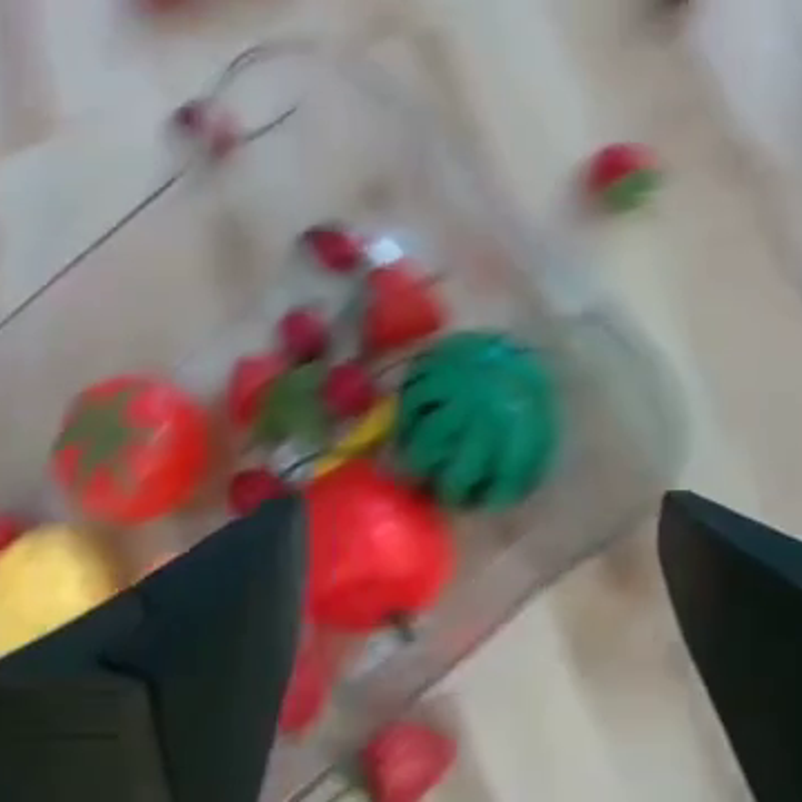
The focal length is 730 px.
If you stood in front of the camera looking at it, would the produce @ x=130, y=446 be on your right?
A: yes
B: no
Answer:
A
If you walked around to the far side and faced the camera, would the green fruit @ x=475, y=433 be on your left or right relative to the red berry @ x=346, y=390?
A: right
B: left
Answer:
B
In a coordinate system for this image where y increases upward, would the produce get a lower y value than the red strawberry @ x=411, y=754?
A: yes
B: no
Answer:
B
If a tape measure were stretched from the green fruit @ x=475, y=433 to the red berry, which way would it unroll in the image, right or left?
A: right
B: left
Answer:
B
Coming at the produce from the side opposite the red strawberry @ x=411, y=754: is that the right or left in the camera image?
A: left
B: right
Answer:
A
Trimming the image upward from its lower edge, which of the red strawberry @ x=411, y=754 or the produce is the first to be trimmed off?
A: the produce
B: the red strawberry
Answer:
B
